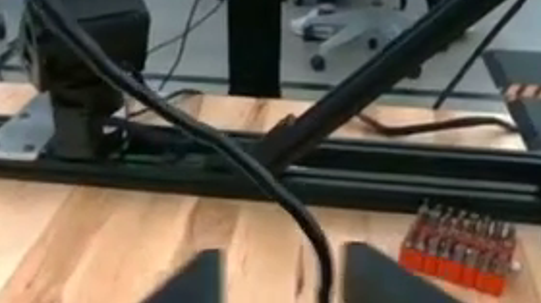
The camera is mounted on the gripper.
> Checking: how far is the spot at column 360, row 220 from my camera right now in millimetres? Number only.
452
> what depth is the spot at column 528, row 193 at
In millimetres, please. Number only.
460
> How far does the spot at column 259, row 70 sit from the spot at column 478, row 165 in millimetres? Number only.
461
> quick q: the spot at column 122, row 247 under 500 mm from the cam?
yes
